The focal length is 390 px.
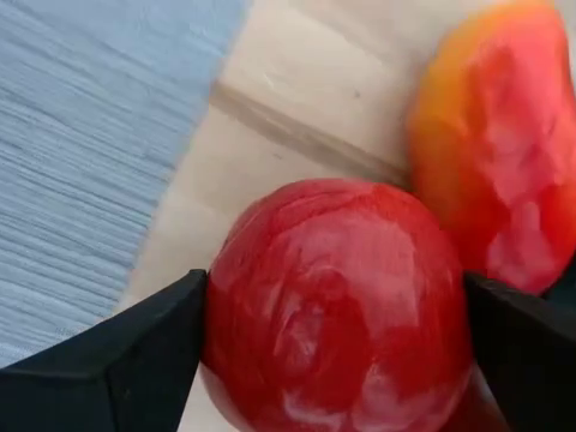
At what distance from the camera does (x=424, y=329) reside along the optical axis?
0.083m

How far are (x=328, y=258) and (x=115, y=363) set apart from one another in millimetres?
44

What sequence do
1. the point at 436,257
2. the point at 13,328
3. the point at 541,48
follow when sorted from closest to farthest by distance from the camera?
1. the point at 436,257
2. the point at 541,48
3. the point at 13,328

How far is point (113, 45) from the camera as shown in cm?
15.3

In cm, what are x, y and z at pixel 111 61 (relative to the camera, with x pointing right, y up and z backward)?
(-6.9, 6.0, -15.3)

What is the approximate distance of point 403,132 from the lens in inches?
6.78

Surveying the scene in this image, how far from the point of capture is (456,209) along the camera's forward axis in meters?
0.133

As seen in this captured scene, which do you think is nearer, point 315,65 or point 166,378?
point 166,378

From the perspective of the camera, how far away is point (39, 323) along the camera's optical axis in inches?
6.01

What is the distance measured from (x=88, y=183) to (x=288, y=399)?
118 mm

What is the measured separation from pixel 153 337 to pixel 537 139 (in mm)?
128

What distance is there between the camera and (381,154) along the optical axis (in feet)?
0.560

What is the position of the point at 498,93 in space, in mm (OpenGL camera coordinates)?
(70, 41, -125)

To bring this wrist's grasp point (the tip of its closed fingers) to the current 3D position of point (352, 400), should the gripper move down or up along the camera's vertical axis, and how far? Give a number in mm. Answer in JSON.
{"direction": "down", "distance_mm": 19}

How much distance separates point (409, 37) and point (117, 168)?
0.449ft

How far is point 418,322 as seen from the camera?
83 mm

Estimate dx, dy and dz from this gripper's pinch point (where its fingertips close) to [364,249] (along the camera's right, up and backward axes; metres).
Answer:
(0.002, 0.012, 0.024)

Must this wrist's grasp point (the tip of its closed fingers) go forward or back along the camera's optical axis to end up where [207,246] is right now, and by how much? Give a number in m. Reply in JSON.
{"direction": "forward", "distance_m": 0.053}

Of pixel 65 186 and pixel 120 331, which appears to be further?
pixel 65 186

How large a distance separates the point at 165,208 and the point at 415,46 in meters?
0.130

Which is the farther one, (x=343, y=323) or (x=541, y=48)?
(x=541, y=48)

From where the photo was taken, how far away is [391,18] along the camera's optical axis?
169 millimetres

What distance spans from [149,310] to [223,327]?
0.056ft

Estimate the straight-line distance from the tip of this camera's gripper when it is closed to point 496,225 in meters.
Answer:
0.061

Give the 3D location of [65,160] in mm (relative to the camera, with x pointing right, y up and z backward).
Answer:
(-86, 21, -152)

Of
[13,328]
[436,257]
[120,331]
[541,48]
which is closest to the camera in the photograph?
[120,331]

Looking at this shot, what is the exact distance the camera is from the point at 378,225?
0.088m
